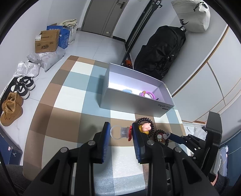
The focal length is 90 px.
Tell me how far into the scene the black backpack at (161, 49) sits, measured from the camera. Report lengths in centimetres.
Looking through the camera, the black backpack at (161, 49) is about 41.7 cm away.
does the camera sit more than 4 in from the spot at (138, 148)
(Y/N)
N
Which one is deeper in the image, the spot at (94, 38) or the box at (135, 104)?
In this photo, of the box at (135, 104) and the spot at (94, 38), the more distant one is the spot at (94, 38).
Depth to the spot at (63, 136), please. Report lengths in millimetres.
The z-distance from the camera to the spot at (63, 136) is 133 mm.
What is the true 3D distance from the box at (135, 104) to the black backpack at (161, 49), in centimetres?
Taking depth into account, the box at (135, 104) and the black backpack at (161, 49) are 41.6 cm apart.
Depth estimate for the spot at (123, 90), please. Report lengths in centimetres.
Seen from the camera, the spot at (123, 90) lies at a depth of 24.9 cm.
